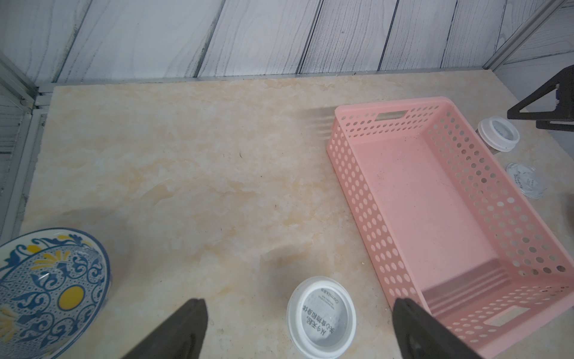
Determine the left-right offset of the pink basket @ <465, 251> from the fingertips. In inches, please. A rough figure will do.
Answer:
Something like 11 in right.
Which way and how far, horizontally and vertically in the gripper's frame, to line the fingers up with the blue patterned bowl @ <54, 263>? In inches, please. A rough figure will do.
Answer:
Move 10 in left and 3 in down.
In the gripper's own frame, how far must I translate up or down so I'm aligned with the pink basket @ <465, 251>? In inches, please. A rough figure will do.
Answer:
Move 6 in down.
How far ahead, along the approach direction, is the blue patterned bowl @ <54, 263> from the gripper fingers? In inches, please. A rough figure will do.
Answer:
Approximately 4 in.
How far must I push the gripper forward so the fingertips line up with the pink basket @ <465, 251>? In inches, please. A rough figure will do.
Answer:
8 in along the approach axis.
